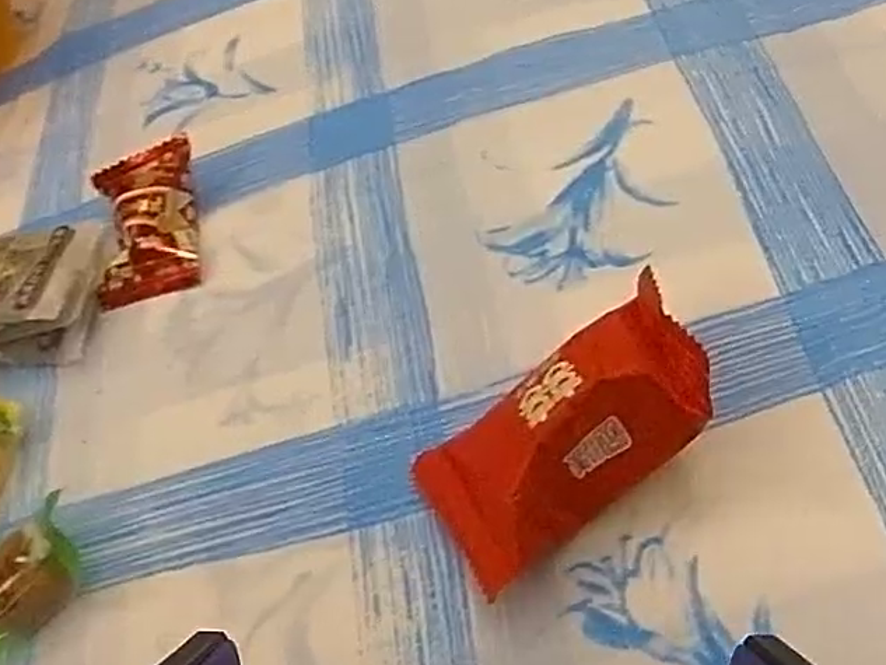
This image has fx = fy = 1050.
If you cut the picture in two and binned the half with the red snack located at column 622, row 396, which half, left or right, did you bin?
right
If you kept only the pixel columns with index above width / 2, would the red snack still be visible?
yes
